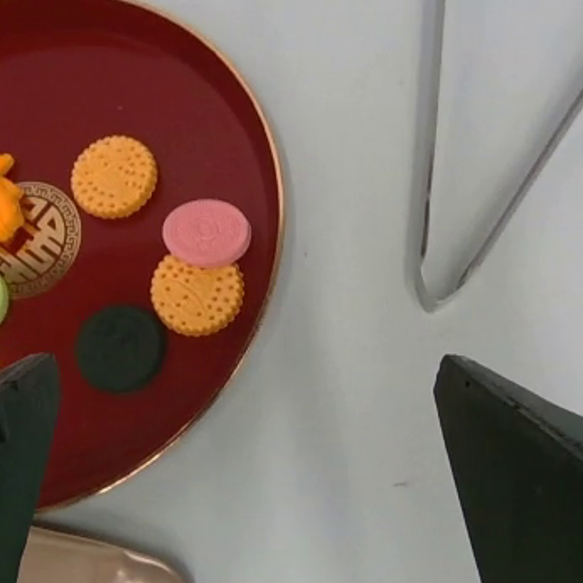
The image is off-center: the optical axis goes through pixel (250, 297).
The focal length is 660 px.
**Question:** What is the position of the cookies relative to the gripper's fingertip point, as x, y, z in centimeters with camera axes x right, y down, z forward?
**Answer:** (-2.5, -1.8, 18.5)

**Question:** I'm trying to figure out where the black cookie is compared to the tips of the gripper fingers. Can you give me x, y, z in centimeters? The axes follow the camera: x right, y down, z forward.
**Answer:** (-6.4, 0.7, 18.2)

